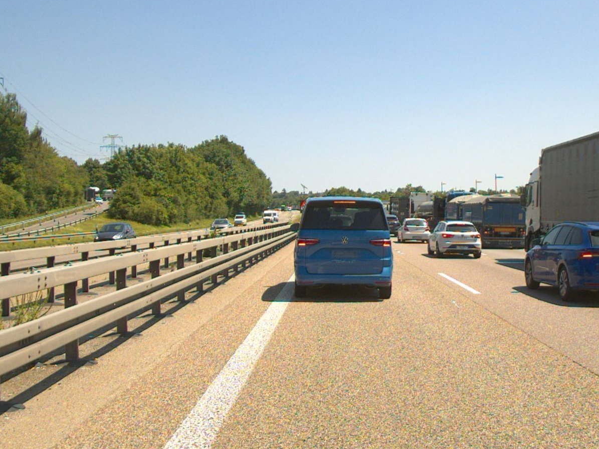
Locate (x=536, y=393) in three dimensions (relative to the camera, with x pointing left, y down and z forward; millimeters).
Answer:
(-2126, 1445, 7159)

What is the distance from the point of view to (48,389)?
24.8 feet

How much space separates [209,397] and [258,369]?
127 centimetres

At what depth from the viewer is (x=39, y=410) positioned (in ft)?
22.2

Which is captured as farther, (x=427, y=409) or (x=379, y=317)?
(x=379, y=317)

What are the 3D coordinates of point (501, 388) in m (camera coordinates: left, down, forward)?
(-1.83, 1.42, 7.27)

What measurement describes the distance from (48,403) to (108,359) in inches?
84.6

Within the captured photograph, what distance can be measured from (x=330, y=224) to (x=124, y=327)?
5.07m

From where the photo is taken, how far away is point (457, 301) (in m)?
15.2

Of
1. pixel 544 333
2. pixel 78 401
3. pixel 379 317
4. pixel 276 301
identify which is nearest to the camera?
pixel 78 401

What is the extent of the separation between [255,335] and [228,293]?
240 inches

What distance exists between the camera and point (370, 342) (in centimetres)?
1015

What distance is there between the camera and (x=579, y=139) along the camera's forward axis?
2463 cm

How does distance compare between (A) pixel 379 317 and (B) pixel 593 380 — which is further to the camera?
(A) pixel 379 317

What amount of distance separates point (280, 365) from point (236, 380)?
0.74 metres

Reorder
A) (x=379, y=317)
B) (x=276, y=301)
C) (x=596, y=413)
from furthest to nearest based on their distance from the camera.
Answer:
1. (x=276, y=301)
2. (x=379, y=317)
3. (x=596, y=413)

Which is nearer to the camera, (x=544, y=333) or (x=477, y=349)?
(x=477, y=349)

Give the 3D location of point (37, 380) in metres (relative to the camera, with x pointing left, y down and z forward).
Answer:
(2.51, 1.42, 7.97)

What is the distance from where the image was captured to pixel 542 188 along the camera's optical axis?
29.1 meters

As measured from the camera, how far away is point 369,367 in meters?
8.50

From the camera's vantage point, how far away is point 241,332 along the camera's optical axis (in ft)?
36.2

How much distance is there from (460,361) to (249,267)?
17306mm

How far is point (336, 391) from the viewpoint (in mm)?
7302
